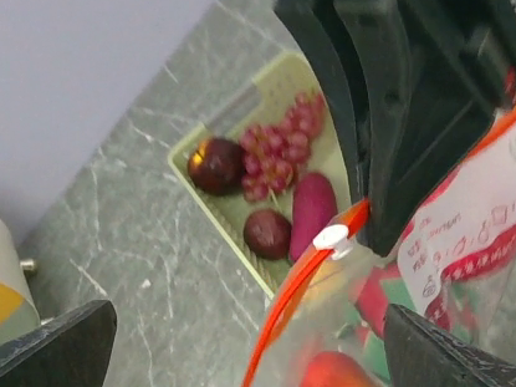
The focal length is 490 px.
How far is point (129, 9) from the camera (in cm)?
74.2
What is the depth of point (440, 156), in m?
0.217
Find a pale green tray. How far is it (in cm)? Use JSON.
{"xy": [261, 101], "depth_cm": 60.5}
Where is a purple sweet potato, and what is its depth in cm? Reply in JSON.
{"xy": [313, 194], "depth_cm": 53.8}
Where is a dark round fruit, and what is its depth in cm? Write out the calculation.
Location: (214, 166)
Edge pixels: (191, 156), (242, 175)
Size in pixels = √((242 - 191)² + (175 - 156)²) = 54 px
Physical size ≈ 6.7 cm
Depth = focal length × physical size / size in pixels = 490 × 6.7 / 54 = 60.8 cm
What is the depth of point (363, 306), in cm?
25.4
